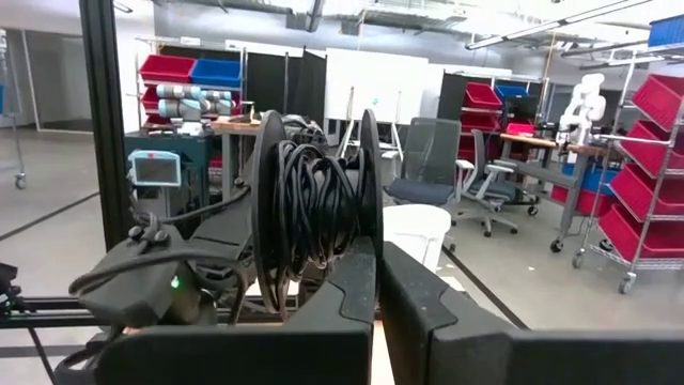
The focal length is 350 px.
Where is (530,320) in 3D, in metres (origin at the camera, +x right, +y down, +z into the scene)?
(1.135, 0.766, 2.080)

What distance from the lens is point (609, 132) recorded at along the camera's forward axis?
2.87 metres

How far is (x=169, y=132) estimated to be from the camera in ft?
7.37

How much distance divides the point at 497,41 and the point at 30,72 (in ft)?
22.71

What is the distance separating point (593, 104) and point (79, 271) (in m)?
3.99

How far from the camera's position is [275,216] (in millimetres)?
113

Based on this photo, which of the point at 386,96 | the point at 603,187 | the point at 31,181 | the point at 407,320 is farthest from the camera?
the point at 386,96

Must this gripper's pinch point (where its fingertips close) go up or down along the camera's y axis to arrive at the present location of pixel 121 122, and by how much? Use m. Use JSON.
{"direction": "up", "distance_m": 0.139}

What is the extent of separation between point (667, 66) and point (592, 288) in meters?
1.76

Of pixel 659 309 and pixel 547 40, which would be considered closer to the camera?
pixel 659 309

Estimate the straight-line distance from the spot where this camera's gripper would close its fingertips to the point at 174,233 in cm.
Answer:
23.9

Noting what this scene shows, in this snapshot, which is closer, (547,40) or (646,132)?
(646,132)

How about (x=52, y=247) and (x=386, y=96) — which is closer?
(x=52, y=247)

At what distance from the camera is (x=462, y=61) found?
5422 millimetres

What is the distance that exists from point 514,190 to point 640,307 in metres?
1.45

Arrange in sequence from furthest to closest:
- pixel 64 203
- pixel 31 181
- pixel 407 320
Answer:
1. pixel 31 181
2. pixel 64 203
3. pixel 407 320

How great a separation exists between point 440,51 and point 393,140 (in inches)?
68.80

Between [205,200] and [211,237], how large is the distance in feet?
7.33

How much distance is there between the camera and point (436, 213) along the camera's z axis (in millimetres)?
1991

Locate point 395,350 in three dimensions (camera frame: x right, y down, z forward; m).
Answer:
(0.012, 0.036, 0.080)

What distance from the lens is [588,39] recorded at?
199.20 inches

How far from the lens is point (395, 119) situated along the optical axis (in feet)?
16.19

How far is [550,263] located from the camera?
9.501 ft

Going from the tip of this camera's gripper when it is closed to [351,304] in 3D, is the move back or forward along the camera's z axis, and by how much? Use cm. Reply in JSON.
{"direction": "back", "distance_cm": 4.4}

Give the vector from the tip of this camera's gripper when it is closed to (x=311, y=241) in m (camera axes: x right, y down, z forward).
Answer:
(-0.021, -0.003, 0.004)

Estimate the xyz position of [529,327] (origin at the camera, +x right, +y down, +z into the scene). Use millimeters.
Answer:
(1089, 783, 2008)

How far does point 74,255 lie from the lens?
7.644ft
